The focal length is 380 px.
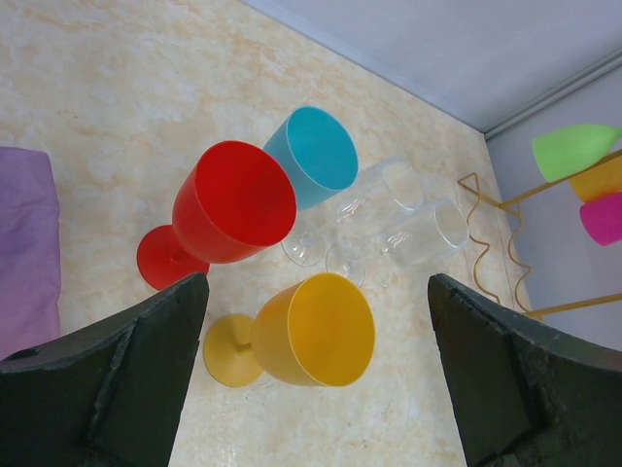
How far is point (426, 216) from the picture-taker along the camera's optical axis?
1.269 feet

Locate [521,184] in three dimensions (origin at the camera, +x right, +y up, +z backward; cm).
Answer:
(51.5, 12.5, -94.6)

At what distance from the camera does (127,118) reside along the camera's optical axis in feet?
1.368

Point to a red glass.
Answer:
(233, 208)

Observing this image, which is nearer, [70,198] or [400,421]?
[70,198]

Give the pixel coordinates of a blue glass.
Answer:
[311, 155]

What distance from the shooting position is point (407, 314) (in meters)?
0.576

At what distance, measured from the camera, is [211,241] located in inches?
10.35

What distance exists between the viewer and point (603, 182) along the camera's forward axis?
2.155ft

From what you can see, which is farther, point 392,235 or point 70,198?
point 392,235

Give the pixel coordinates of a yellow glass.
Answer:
[311,331]

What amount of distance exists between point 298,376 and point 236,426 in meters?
0.160

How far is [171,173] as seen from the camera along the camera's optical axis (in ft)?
1.399

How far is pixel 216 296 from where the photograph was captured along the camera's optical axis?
1.339 ft

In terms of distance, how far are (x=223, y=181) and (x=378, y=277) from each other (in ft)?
1.055

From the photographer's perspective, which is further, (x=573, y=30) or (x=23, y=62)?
(x=573, y=30)

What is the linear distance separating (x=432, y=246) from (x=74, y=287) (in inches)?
13.51

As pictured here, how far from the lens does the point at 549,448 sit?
0.073 meters

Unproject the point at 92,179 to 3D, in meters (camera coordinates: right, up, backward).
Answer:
(-0.221, 0.054, -0.373)

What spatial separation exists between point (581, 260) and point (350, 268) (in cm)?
59.3
